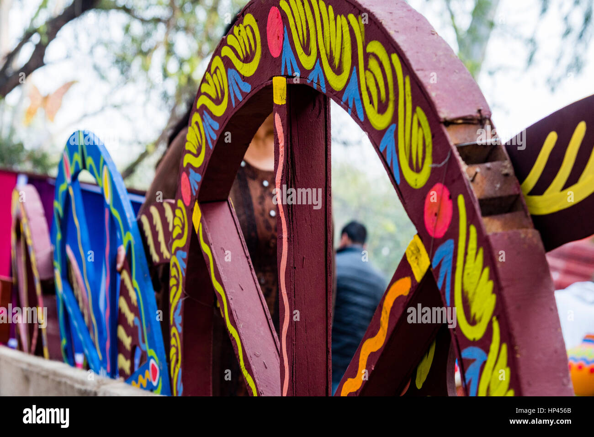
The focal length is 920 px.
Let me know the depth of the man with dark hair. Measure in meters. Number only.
4.11

